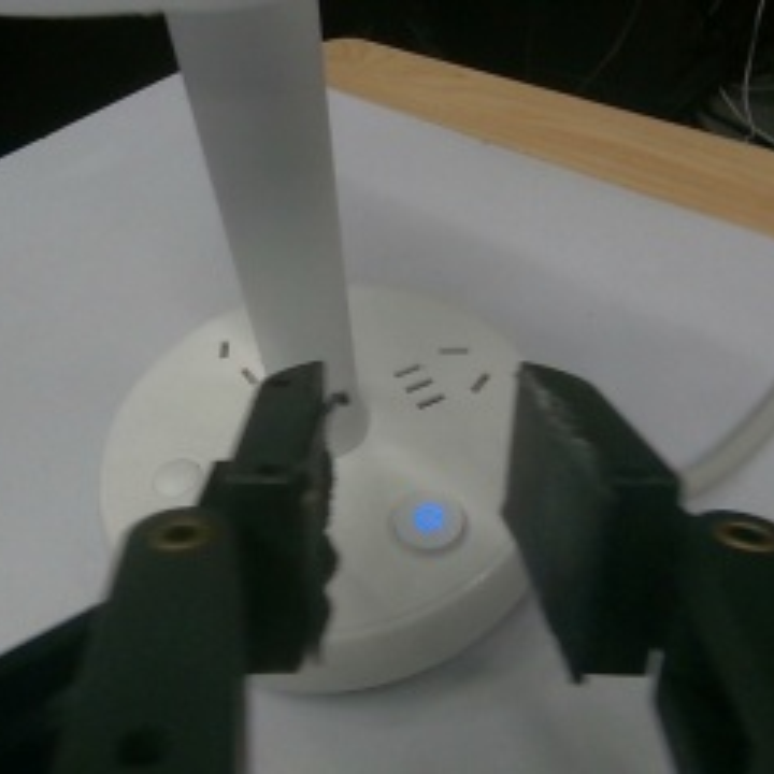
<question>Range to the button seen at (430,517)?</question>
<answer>15.5 cm</answer>
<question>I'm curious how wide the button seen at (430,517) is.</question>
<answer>1.6 cm</answer>
